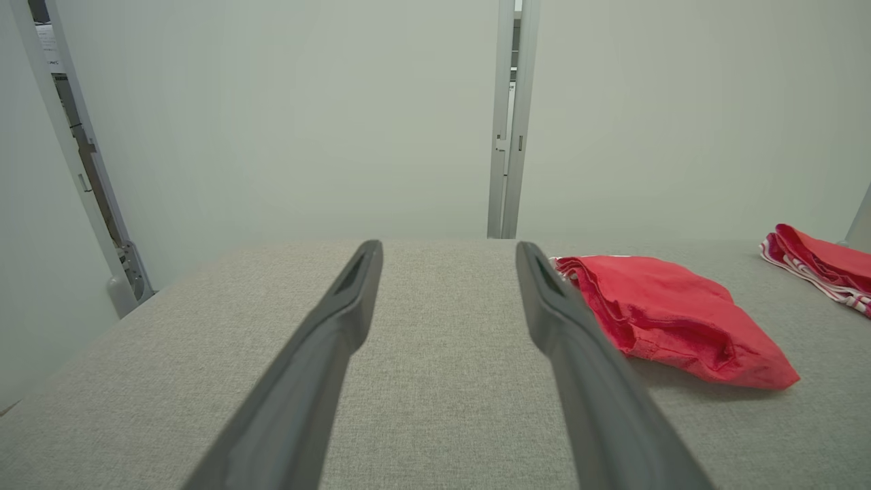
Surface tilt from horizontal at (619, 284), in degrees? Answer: ~14°.
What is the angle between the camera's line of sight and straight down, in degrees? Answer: ~61°.
